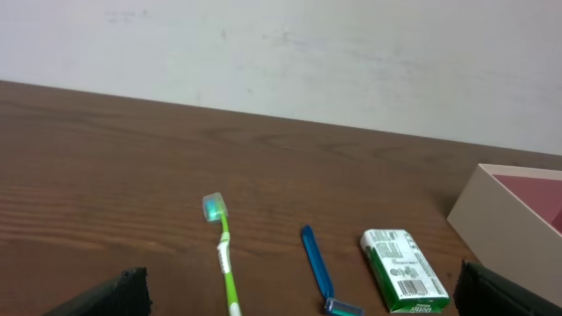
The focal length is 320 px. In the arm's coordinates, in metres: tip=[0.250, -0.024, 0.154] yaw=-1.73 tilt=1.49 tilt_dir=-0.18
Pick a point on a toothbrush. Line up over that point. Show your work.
Toothbrush: at (224, 264)
Where the gripper would land: below the image
Error right in the image: about -0.029 m
Error up in the image: about 0.141 m
Image right, in the arm's axes = (cos(yaw), sin(yaw)) = (cos(-1.73), sin(-1.73)) = (-0.159, -0.987)
Image up, in the arm's axes = (-sin(yaw), cos(yaw)) = (0.987, -0.159)
Move = error right * image right + error up * image up = -0.029 * (-0.159, -0.987) + 0.141 * (0.987, -0.159) = (0.144, 0.006) m
Target = tip + move = (0.250, -0.024) + (0.144, 0.006) = (0.394, -0.018) m
Distance to move = sqrt(0.144^2 + 0.006^2) = 0.144 m
Lined up already (within 0.02 m)? 0.144 >= 0.02, so no
